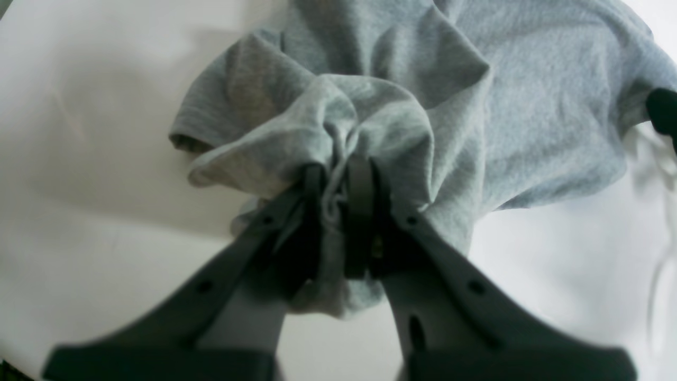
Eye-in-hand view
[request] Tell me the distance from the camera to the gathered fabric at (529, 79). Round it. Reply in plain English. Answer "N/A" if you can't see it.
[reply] That's 22 cm.
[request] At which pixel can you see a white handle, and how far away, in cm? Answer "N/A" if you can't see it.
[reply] N/A
